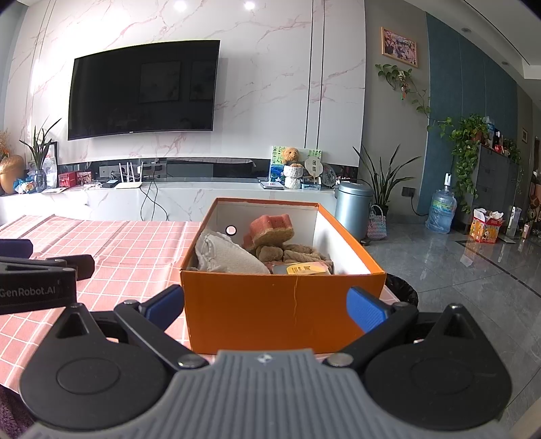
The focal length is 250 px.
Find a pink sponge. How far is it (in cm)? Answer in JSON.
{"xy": [269, 229], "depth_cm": 40.0}
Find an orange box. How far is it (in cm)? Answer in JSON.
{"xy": [232, 310], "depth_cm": 23.6}
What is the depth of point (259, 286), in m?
0.229
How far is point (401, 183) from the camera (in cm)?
205.2
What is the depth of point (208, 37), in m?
1.429
